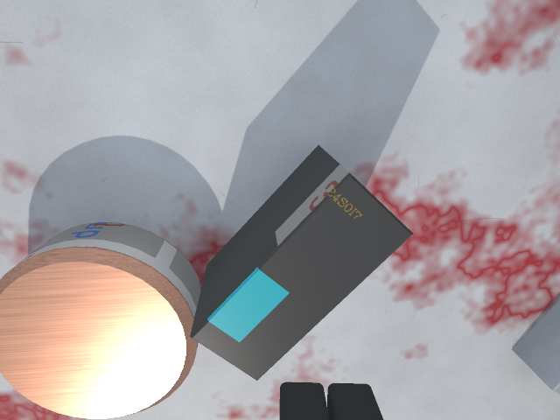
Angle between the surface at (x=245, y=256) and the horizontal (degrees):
90°
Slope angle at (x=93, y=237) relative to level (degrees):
90°
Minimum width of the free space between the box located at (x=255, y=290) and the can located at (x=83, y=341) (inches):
0.2 inches
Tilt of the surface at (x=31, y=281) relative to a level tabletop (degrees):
0°
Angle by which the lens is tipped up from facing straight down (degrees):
20°
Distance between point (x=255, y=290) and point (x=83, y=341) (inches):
3.1 inches
